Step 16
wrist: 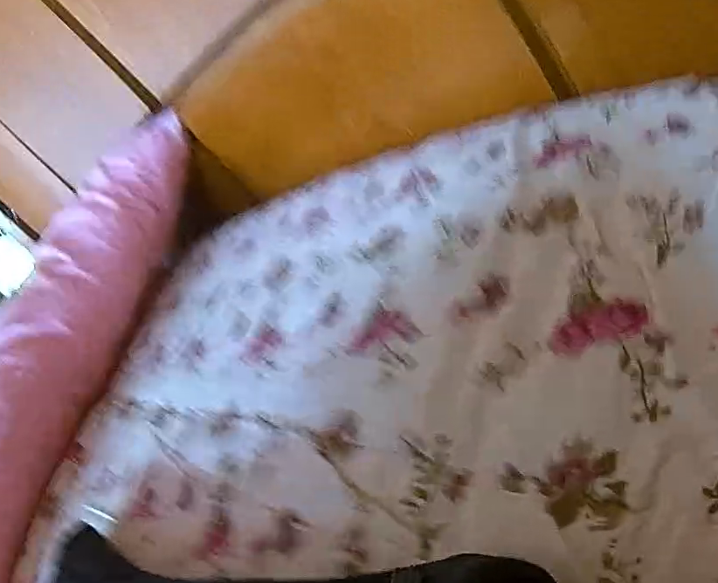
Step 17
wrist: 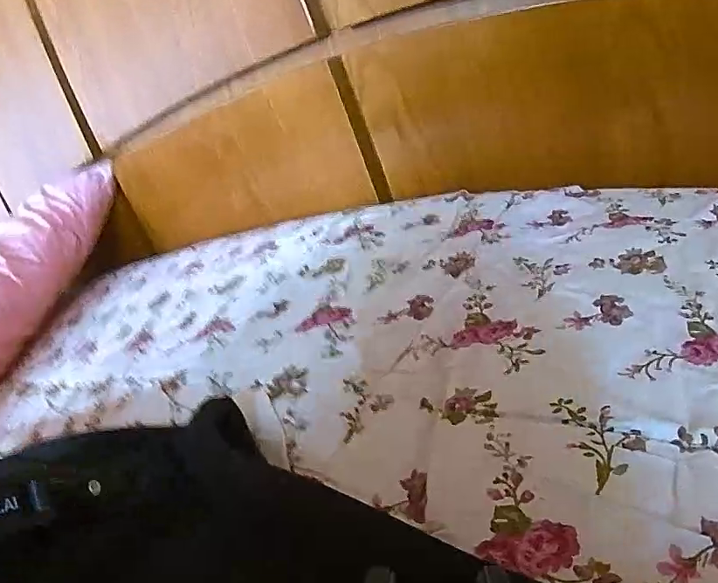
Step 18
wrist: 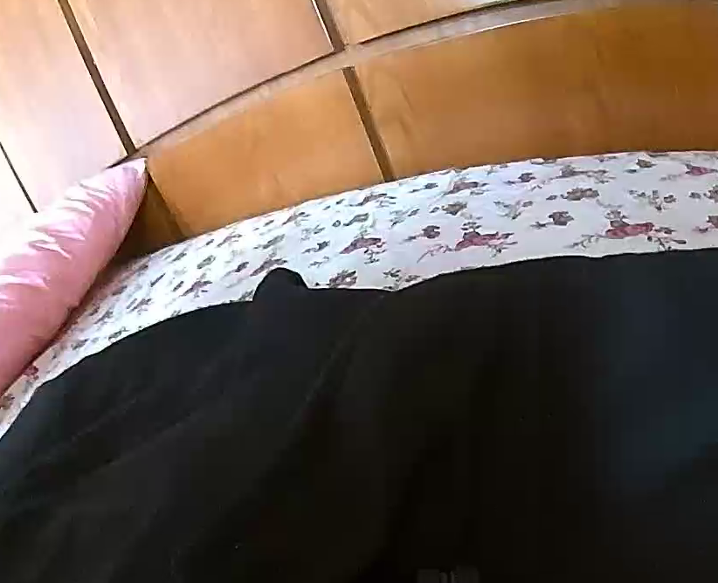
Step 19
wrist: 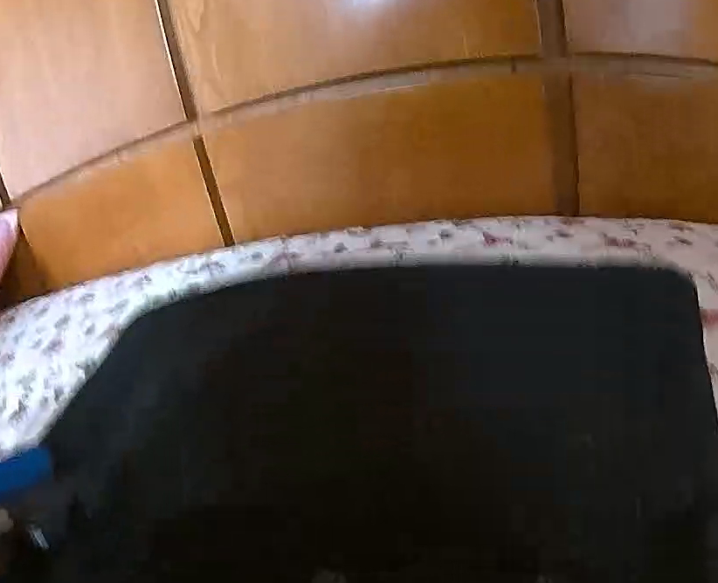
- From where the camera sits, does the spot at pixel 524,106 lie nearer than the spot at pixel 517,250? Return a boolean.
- False
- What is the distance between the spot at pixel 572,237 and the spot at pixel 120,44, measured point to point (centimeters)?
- 54.8 centimetres
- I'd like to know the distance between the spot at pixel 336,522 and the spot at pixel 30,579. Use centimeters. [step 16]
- 33.4 centimetres
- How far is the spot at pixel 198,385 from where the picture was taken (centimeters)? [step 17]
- 28.3 centimetres
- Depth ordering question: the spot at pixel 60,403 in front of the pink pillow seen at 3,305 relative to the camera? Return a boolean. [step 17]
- True
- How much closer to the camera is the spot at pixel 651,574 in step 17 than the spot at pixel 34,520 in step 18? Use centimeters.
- 10.8 centimetres
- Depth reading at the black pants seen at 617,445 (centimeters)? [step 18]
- 13.1 centimetres
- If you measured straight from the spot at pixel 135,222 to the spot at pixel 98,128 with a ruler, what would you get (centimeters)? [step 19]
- 13.9 centimetres
